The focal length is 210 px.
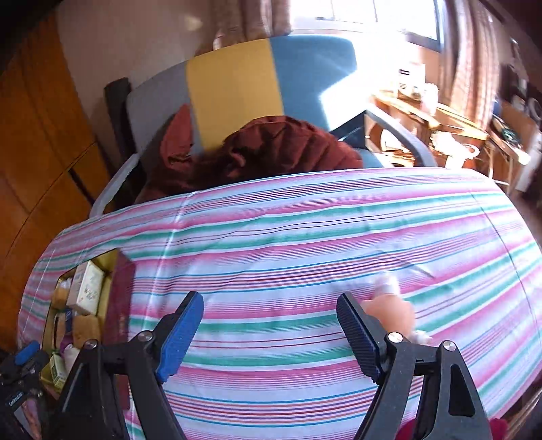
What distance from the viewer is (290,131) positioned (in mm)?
501

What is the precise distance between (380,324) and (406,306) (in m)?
0.161

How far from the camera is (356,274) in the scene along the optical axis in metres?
0.269

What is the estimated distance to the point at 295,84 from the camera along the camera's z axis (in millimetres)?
687

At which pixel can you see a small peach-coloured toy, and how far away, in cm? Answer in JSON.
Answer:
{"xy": [393, 311], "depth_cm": 19.1}

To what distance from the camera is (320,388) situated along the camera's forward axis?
0.182m

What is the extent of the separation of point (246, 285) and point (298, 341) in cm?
10.5

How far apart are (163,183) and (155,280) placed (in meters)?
0.523

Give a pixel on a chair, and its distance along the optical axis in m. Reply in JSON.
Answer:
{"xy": [234, 98], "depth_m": 0.726}

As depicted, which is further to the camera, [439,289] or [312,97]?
[312,97]

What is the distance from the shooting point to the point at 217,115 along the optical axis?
2.528 ft

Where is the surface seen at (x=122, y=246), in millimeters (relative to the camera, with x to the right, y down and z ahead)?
(-330, 22, 383)

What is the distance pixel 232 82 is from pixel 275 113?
23.2 cm

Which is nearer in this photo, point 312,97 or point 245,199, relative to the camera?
point 245,199

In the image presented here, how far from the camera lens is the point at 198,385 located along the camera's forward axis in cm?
19.7

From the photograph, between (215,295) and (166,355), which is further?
(215,295)

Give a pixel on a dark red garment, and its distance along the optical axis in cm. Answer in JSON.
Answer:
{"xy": [278, 149], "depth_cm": 53.2}

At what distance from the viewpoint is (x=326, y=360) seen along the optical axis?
20.3cm

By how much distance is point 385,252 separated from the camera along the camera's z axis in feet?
0.920

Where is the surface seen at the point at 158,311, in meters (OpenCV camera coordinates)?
(-0.172, 0.115, 0.276)
